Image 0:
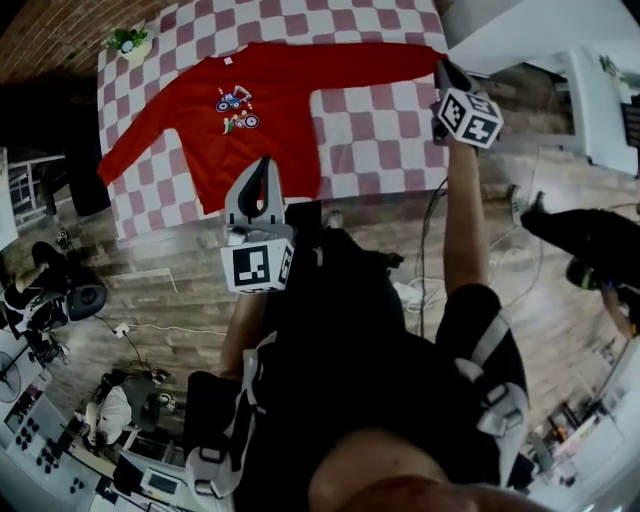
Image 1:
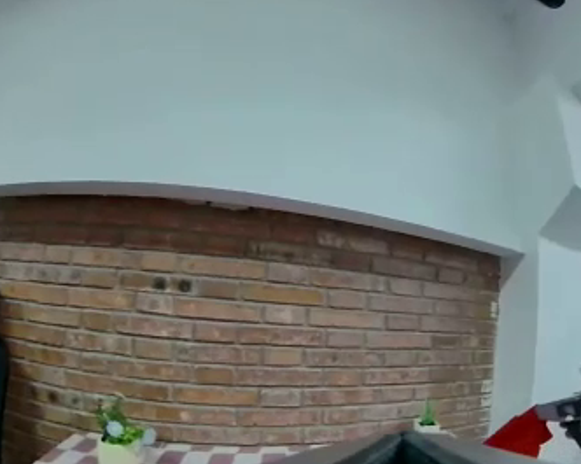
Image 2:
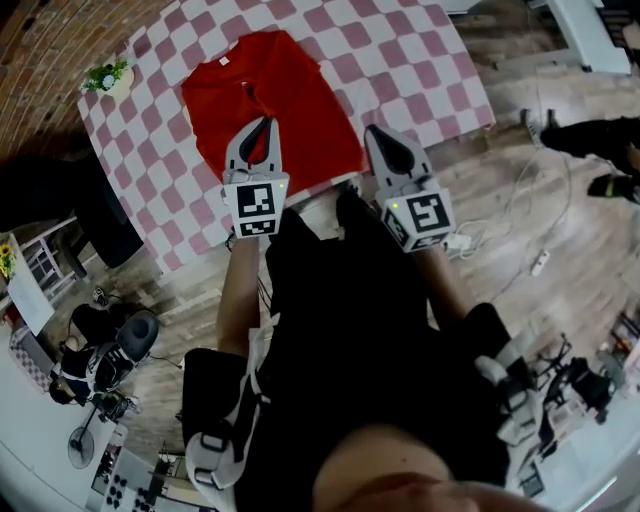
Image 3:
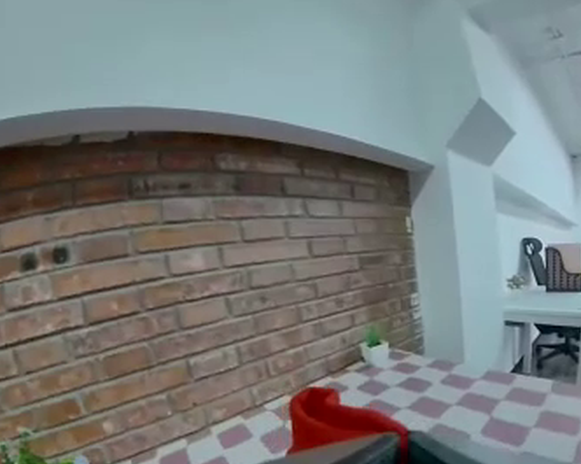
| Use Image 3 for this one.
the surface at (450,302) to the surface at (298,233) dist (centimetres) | 61.0 |
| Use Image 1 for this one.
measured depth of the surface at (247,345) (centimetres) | 71.8 |
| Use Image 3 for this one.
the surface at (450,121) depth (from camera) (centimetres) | 83.9 |
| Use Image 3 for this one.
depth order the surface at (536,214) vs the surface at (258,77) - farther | surface at (536,214) |
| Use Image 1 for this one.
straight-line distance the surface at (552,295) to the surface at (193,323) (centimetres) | 114.6 |
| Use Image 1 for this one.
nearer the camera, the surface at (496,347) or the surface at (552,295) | surface at (552,295) |
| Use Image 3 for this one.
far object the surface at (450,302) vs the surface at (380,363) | surface at (450,302) |
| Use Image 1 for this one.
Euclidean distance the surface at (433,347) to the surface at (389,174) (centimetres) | 57.3 |
